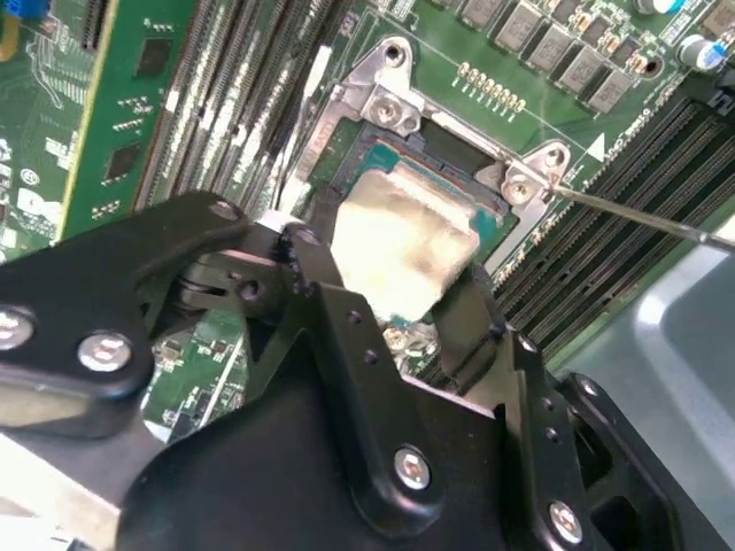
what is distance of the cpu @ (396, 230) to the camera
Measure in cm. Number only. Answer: 13.9
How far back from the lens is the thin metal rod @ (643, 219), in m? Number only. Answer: 0.143
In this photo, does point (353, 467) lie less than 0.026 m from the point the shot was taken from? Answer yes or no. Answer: No
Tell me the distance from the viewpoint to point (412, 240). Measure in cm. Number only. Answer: 14.1
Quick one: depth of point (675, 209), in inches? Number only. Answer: 5.6
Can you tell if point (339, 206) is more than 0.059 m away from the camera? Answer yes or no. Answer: Yes
